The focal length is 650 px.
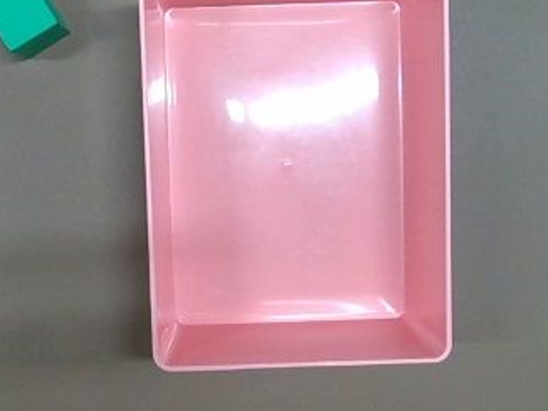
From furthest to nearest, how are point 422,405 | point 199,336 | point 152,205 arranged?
1. point 422,405
2. point 199,336
3. point 152,205

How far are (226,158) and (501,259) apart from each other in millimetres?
278

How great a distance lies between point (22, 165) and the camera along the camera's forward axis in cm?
59.4

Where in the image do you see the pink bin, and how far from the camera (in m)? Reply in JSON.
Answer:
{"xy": [295, 351], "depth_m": 0.557}

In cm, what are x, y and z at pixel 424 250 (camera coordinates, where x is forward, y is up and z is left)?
(58.1, -3.9, -13.0)

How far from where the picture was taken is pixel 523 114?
624mm

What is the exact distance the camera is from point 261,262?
0.621 m

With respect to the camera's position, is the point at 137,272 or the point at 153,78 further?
the point at 137,272

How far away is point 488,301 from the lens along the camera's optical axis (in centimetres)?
63.9

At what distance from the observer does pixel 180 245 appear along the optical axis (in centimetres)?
61.4

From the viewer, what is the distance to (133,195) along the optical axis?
0.605 m

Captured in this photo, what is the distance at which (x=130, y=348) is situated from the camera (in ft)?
2.031

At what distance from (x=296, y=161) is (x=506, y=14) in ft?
0.775

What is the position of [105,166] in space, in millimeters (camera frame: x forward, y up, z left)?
(600, 36, 159)

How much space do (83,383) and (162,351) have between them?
0.140 meters

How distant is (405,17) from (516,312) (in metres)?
0.299

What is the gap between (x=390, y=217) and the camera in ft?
2.049

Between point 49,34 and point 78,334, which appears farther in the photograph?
point 78,334
